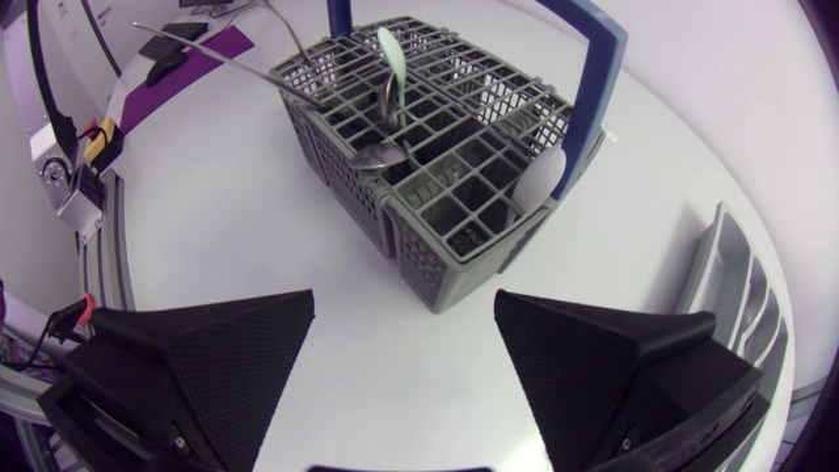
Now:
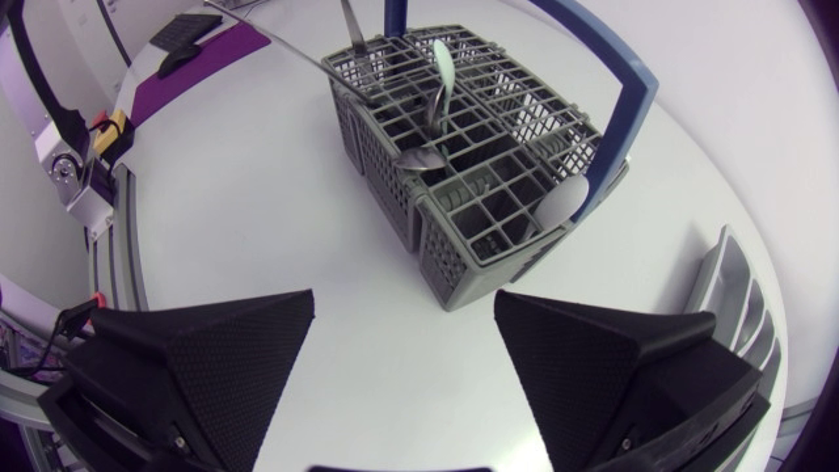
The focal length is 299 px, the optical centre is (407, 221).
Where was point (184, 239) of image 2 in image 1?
[168, 239]
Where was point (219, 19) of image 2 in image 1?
[205, 26]
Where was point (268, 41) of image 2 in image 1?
[251, 44]
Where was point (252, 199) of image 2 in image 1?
[232, 197]
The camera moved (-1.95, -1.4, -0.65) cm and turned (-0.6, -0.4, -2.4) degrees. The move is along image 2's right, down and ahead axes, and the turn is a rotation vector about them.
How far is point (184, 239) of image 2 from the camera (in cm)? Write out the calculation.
Match in image 1: (168, 239)
Lens distortion: too large to triangulate
Depth by eye ≈ 27.0 cm
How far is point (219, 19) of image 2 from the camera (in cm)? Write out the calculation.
Match in image 1: (205, 26)
Lens distortion: too large to triangulate
Depth by eye ≈ 56.6 cm
